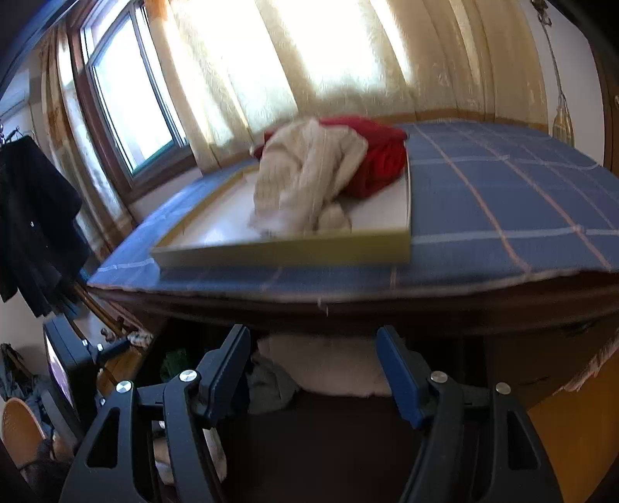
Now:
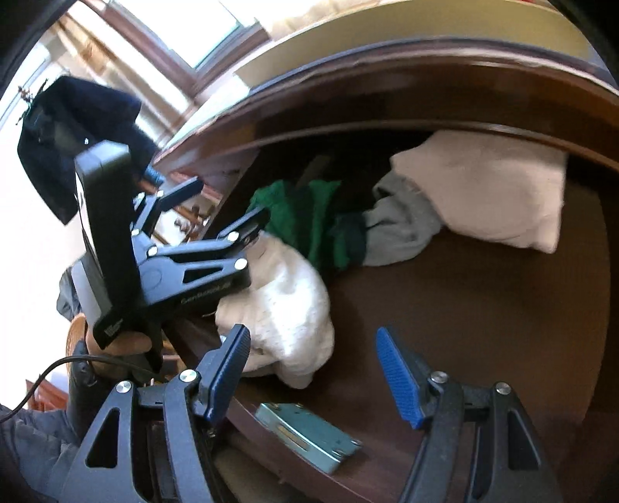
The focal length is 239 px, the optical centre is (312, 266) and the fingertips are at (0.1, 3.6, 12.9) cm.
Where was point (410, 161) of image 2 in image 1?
[268, 348]
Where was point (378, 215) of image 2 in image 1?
[255, 378]
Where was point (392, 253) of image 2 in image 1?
[266, 406]
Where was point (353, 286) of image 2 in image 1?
[241, 427]
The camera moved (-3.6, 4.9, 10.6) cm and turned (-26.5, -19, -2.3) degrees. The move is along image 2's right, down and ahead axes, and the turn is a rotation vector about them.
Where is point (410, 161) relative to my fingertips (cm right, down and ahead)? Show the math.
Match in image 1: (268, 348)
Lens distortion: too large to triangulate
Estimated depth ≈ 16.1 cm
Right of the camera ≈ 7.6 cm
Down from the camera ≈ -8.1 cm
Offset = (right, down, depth) − fingertips = (7.6, -8.1, 16.1) − (0.1, 3.6, 12.9) = (7.5, -11.7, 3.2) cm
Is that point where the fingertips would close? no
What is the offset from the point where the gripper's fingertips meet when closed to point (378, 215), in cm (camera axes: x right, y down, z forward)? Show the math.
Match in image 1: (255, 378)
Lens distortion: too large to triangulate
Estimated depth ≈ 21.0 cm
Right of the camera ≈ 6.1 cm
Down from the camera ≈ -4.7 cm
Offset = (right, down, depth) − fingertips = (6.1, -4.7, 21.0) − (0.1, 3.6, 12.9) = (6.0, -8.3, 8.1) cm
Is that point where the fingertips would close? no
